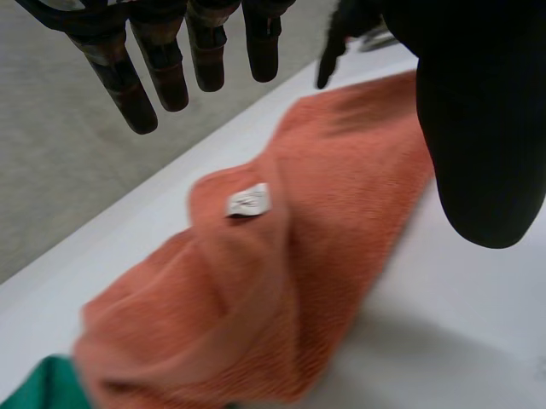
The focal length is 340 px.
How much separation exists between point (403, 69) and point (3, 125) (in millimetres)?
621

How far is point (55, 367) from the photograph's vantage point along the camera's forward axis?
0.779ft

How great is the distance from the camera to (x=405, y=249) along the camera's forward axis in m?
0.233

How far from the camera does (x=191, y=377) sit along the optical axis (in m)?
0.176

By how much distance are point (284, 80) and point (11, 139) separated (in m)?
0.584

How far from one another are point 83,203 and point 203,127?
0.285 m

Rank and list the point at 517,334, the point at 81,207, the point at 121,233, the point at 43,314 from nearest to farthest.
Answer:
the point at 517,334
the point at 43,314
the point at 121,233
the point at 81,207

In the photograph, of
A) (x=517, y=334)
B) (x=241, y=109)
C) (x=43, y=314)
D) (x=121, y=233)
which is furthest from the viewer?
(x=241, y=109)

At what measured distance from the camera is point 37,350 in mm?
314

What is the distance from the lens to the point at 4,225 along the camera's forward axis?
54.8 cm

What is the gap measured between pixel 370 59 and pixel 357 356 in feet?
1.806

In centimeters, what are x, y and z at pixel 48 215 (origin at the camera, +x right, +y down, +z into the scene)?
(-39.5, 1.4, 58.2)

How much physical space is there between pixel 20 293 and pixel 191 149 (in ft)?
1.272

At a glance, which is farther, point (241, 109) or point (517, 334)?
point (241, 109)

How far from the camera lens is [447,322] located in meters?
0.181

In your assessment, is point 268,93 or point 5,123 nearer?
point 5,123

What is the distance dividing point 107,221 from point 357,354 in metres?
0.503

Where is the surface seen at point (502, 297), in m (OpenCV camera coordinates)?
(0.124, 0.049, 0.179)

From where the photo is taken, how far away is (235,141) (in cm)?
58.9

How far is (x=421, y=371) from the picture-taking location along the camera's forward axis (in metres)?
0.168

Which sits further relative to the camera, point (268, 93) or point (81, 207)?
point (268, 93)

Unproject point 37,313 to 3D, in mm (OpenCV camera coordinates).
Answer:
(-273, 124, 384)

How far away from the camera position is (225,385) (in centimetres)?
17.3
